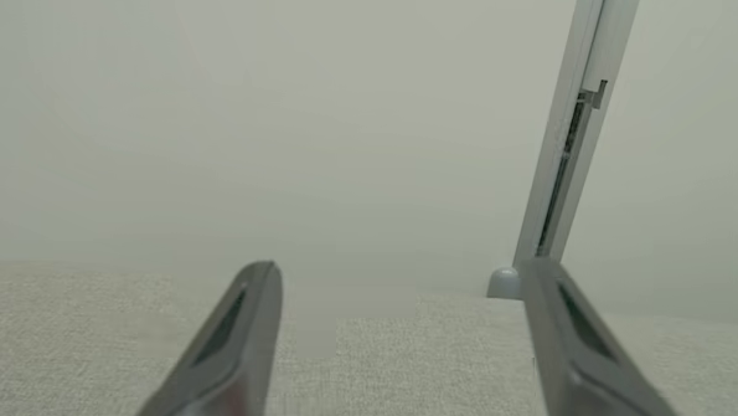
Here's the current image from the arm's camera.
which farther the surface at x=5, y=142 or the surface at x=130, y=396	The surface at x=5, y=142.
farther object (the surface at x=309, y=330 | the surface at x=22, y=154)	The surface at x=22, y=154.
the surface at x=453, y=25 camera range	68.2 centimeters.
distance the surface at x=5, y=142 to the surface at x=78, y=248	14.8 centimeters.
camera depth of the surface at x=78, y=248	77.6 centimeters.
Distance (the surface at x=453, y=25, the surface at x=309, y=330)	43.2 centimeters.
